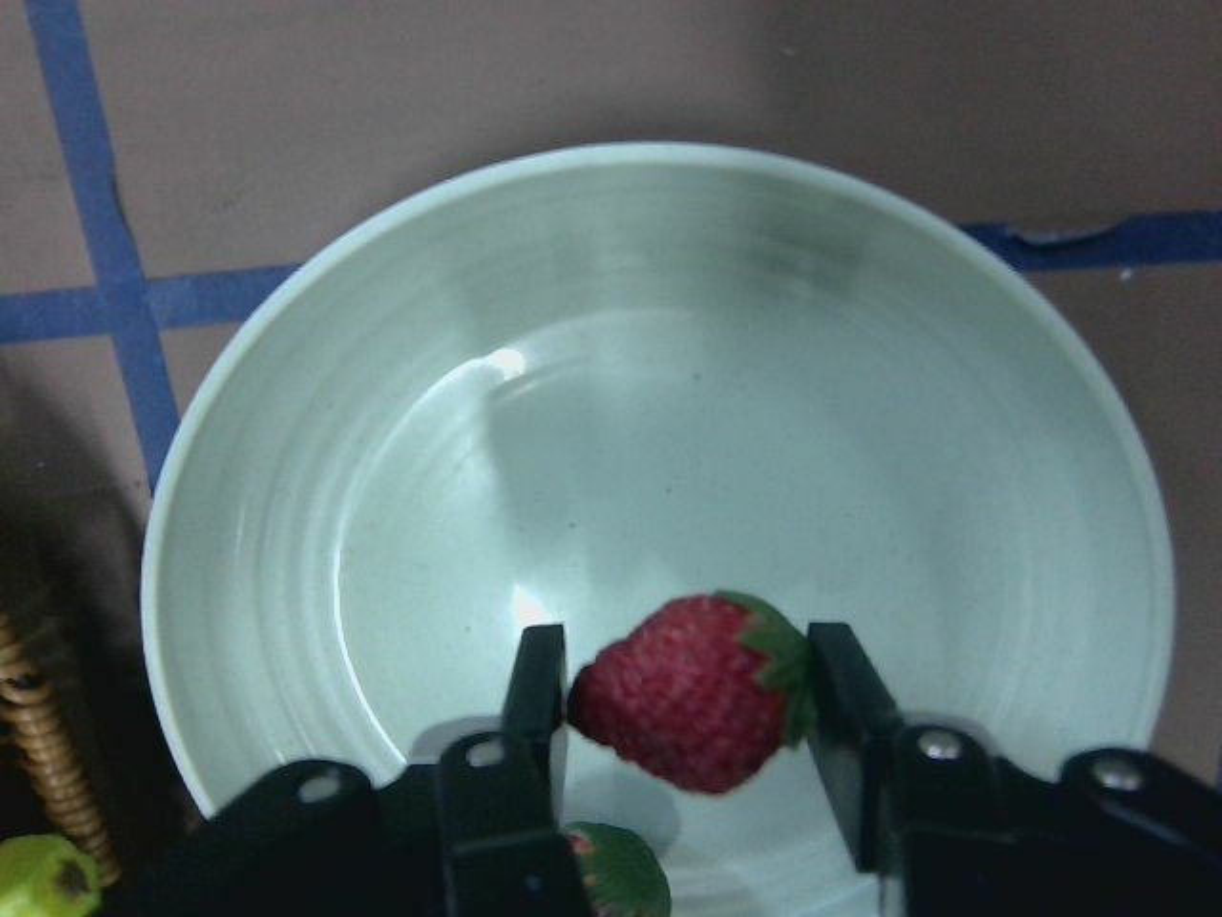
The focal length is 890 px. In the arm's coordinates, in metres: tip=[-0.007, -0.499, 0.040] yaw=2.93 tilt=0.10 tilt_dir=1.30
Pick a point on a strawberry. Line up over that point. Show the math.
Strawberry: at (701, 692)
Where the gripper would land: (691, 672)
Offset right in the picture ≈ 0.000 m
Offset up in the picture ≈ 0.010 m, ignoring height (the point only appears below the landing spot because of the viewpoint)
Picture right, in the arm's axes = (cos(yaw), sin(yaw)) = (cos(2.93), sin(2.93)) = (-0.978, 0.210)
Picture up, in the arm's axes = (-sin(yaw), cos(yaw)) = (-0.210, -0.978)
Move = offset right * picture right + offset up * picture up = 0.000 * (-0.978, 0.210) + 0.010 * (-0.210, -0.978) = (-0.002, -0.010) m
Goal = tip + move = (-0.007, -0.499) + (-0.002, -0.010) = (-0.009, -0.509) m
Distance to move = sqrt((-0.002)^2 + (-0.010)^2) = 0.010 m
Lined up before moving (within 0.02 m)? 0.010 < 0.02, so yes
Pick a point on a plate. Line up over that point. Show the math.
Plate: at (596, 383)
Where the gripper would land: (691, 672)
Offset right in the picture ≈ -0.018 m
Offset up in the picture ≈ 0.046 m
Picture right, in the arm's axes = (cos(yaw), sin(yaw)) = (cos(2.93), sin(2.93)) = (-0.978, 0.210)
Picture up, in the arm's axes = (-sin(yaw), cos(yaw)) = (-0.210, -0.978)
Move = offset right * picture right + offset up * picture up = -0.018 * (-0.978, 0.210) + 0.046 * (-0.210, -0.978) = (0.008, -0.049) m
Goal = tip + move = (-0.007, -0.499) + (0.008, -0.049) = (0.001, -0.548) m
Distance to move = sqrt(0.008^2 + (-0.049)^2) = 0.050 m
Lined up before moving (within 0.02 m)? 0.050 >= 0.02, so no
